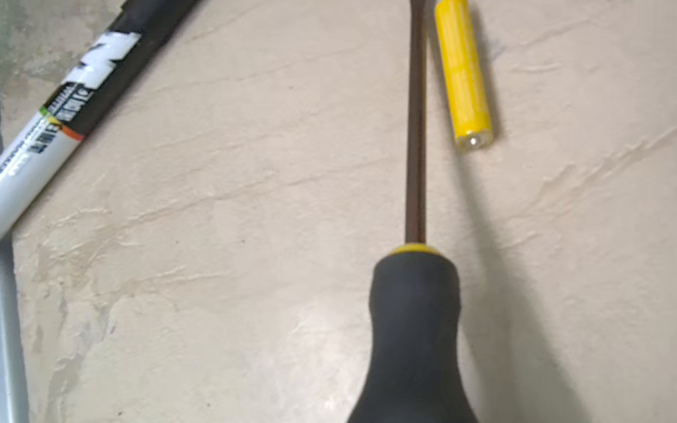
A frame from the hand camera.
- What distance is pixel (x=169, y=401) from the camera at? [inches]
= 6.2
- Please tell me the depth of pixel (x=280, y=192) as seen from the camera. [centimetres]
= 16.4
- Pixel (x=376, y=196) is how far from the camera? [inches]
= 5.9
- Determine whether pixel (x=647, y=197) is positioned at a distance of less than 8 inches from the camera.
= Yes.
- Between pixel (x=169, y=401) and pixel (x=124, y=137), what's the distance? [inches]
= 3.7
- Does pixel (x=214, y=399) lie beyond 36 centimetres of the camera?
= No.
